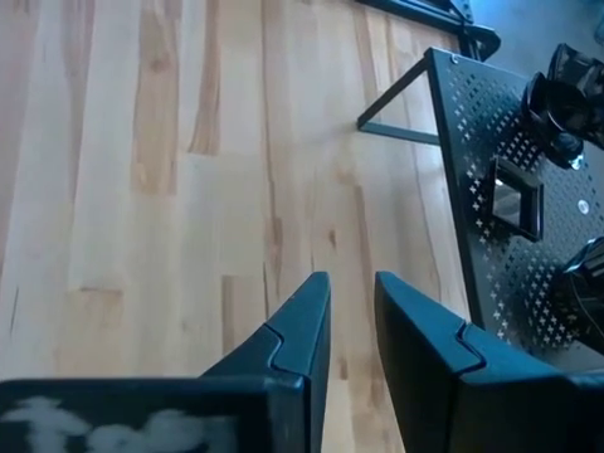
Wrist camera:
### Let me know the depth of the point at (193, 38). Report lengths in inches. Roughly is fine. Don't use digits.
nineteen inches

### Let me know the depth of the point at (156, 30). Report lengths in inches. Roughly is fine. Don't use digits.
eighteen inches

### Let me know the depth of the point at (247, 180). Report lengths in inches. Roughly is fine. Don't use digits.
eighteen inches

### Let me know the depth of the point at (569, 351). Report lengths in inches. Roughly is fine. Don't use digits.
fourteen inches

